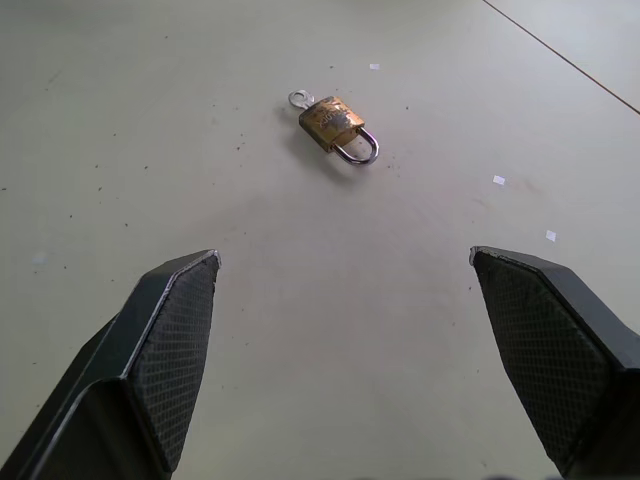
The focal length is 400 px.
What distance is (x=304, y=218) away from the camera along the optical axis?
0.177 meters

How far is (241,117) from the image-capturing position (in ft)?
0.654

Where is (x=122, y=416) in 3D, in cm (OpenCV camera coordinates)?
(-2.9, 2.6, 5.8)

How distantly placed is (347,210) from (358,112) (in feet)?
0.201

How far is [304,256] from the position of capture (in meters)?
0.167

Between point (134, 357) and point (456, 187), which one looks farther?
point (456, 187)

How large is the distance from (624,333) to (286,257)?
0.121 metres

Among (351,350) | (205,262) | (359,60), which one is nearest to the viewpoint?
(205,262)

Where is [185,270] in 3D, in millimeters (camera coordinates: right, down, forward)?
(-26, 6, 80)

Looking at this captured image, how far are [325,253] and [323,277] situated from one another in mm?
12

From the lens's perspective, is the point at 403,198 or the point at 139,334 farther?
the point at 403,198

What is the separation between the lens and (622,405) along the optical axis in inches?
2.25

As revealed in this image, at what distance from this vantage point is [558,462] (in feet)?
0.221

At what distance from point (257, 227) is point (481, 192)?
0.357 feet

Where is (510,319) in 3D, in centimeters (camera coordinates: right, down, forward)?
(4.2, 1.7, 8.4)

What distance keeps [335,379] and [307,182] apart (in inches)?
3.70

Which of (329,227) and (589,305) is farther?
(329,227)

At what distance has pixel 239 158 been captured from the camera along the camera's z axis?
0.189 m

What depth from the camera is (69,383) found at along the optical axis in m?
0.056

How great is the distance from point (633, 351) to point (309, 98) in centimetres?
18.3

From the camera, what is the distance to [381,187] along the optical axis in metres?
0.189

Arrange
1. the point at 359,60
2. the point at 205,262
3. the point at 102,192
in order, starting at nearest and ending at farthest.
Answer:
the point at 205,262, the point at 102,192, the point at 359,60

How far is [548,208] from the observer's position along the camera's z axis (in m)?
0.189
